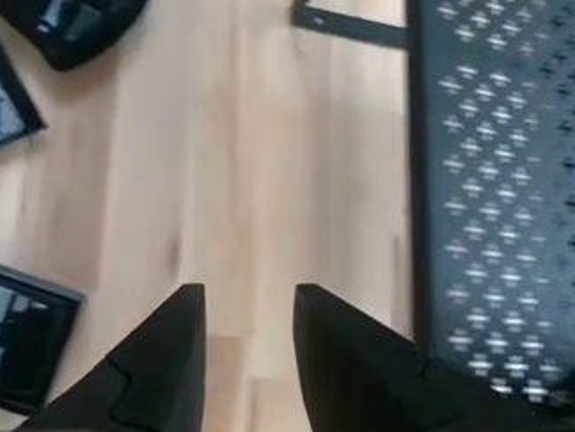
(1) How far off are the gripper fingertips from the small square plate at (4, 324)?
Solution: 20.0 cm.
